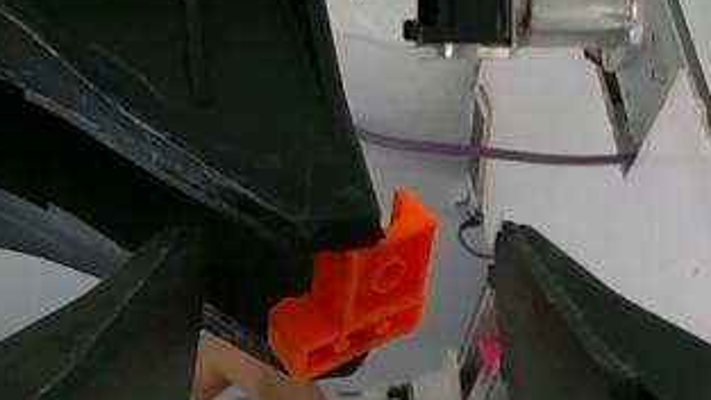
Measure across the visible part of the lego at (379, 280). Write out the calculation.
Actual span ≈ 3.1 cm
Opposite edges: (277, 363), (435, 236)
Span in the image = √((435 − 277)² + (363 − 236)²) = 203 px
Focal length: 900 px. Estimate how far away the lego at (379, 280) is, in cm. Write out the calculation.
Distance = focal length × actual span ÷ span in the image = 900 × 3.1 ÷ 203 = 13.7 cm
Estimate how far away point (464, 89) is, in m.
1.241
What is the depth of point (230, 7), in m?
0.171
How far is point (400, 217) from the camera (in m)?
0.136
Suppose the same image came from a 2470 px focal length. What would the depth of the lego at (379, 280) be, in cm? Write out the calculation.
Distance = focal length × actual span ÷ span in the image = 2470 × 3.1 ÷ 203 = 37.7 cm
